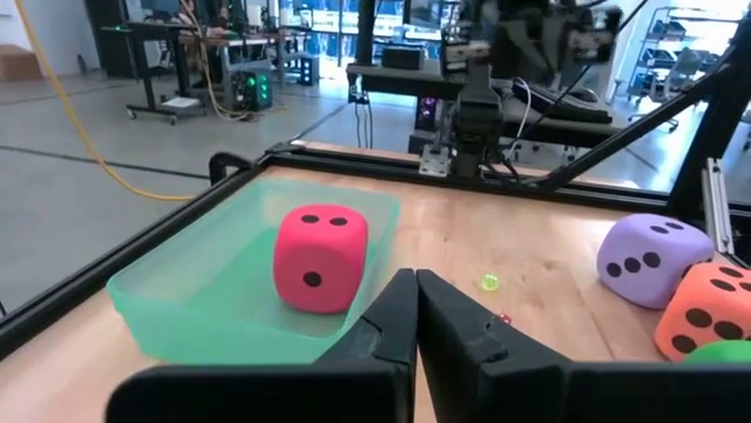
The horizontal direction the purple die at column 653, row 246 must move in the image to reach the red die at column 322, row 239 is left.
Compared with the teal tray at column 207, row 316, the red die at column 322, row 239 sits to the right in the photo.
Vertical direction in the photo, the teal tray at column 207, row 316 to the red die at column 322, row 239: up.
